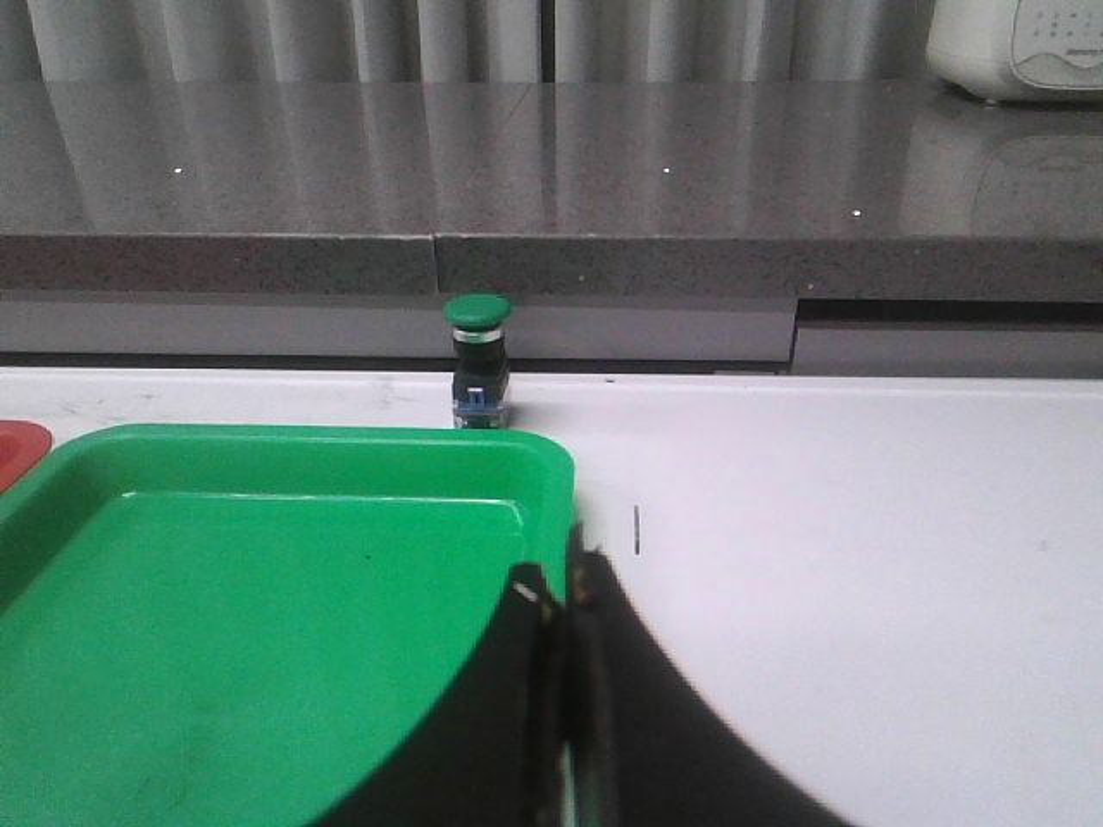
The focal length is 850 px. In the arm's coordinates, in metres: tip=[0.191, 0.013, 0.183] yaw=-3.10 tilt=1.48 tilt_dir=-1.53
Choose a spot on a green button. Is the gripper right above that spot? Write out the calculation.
Green button: at (476, 310)
Where the gripper would land: below the image
Offset right in the image ≈ -0.047 m
Offset up in the image ≈ 0.344 m
Image right, in the arm's axes = (cos(yaw), sin(yaw)) = (cos(-3.10), sin(-3.10)) = (-0.999, -0.042)
Image up, in the arm's axes = (-sin(yaw), cos(yaw)) = (0.042, -0.999)
Move = offset right × image right + offset up × image up = -0.047 × (-0.999, -0.042) + 0.344 × (0.042, -0.999) = (0.061, -0.342) m
New position = tip + move = (0.191, 0.013) + (0.061, -0.342) = (0.252, -0.329) m
Length of the move = √(0.061² + (-0.342)²) = 0.347 m
Lined up (within 0.02 m)? 0.347 ≥ 0.02, so no
